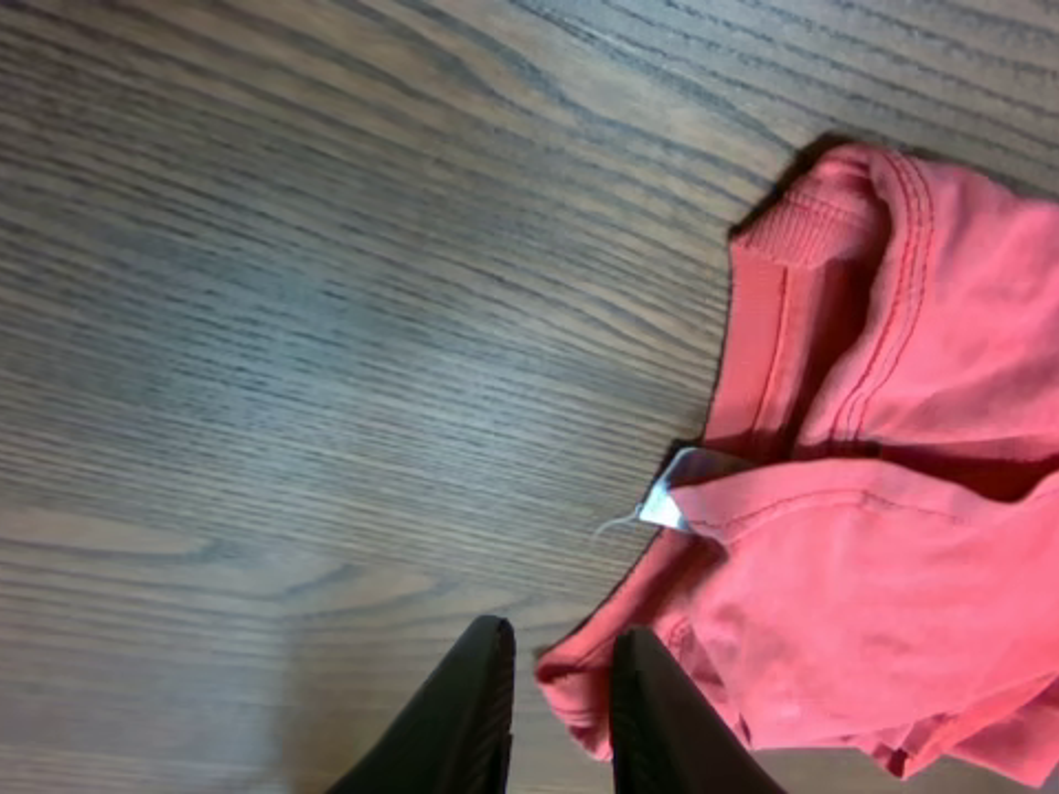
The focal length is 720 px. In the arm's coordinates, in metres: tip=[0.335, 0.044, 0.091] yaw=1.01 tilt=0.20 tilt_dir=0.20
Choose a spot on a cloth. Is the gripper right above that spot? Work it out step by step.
Cloth: pixel (940, 585)
Spot straight below the gripper: (508, 308)
Error right in the picture ≈ 0.142 m
Error up in the picture ≈ -0.107 m
Picture right, in the arm's axes = (cos(yaw), sin(yaw)) = (cos(1.01), sin(1.01)) = (0.532, 0.847)
Picture up, in the arm's axes = (-sin(yaw), cos(yaw)) = (-0.847, 0.532)
Move = error right × picture right + error up × picture up = 0.142 × (0.532, 0.847) + (-0.107) × (-0.847, 0.532) = (0.166, 0.063) m
Target = tip + move = (0.335, 0.044) + (0.166, 0.063) = (0.501, 0.107) m
Distance to move = √(0.166² + 0.063²) = 0.178 m
Lined up (within 0.02 m)? 0.178 ≥ 0.02, so no
